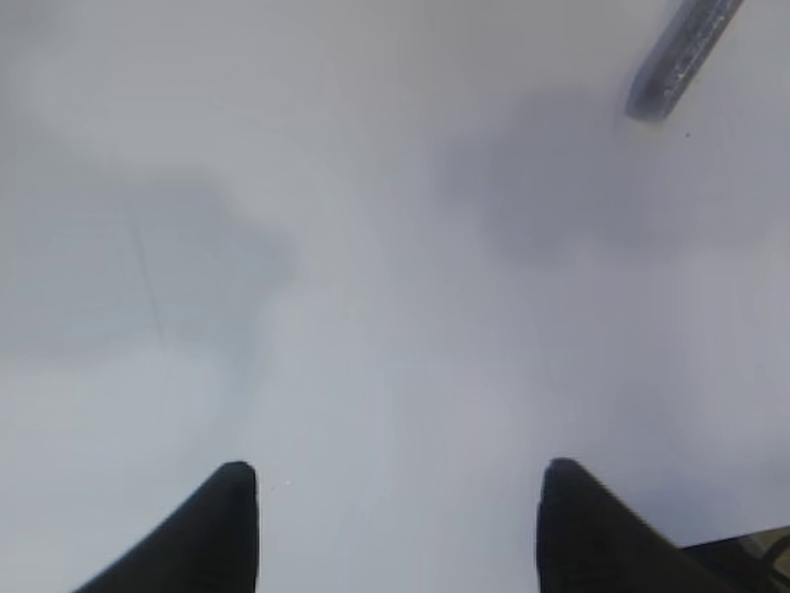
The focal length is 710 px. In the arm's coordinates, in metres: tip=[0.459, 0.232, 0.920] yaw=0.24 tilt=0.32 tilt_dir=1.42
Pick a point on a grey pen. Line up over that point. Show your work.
Grey pen: pixel (681, 58)
Spot straight below the gripper: (342, 376)
Gap right in the picture ≈ 0.130 m
Gap up in the picture ≈ 0.123 m
Picture right, in the arm's axes = (cos(yaw), sin(yaw)) = (cos(0.24), sin(0.24)) = (0.971, 0.238)
Picture up, in the arm's axes = (-sin(yaw), cos(yaw)) = (-0.238, 0.971)
Move = gap right × picture right + gap up × picture up = 0.130 × (0.971, 0.238) + 0.123 × (-0.238, 0.971) = (0.097, 0.150) m
New position = tip + move = (0.459, 0.232) + (0.097, 0.150) = (0.556, 0.382) m
Length of the move = √(0.097² + 0.150²) = 0.179 m
Lined up before the move (within 0.02 m)? 0.179 ≥ 0.02, so no
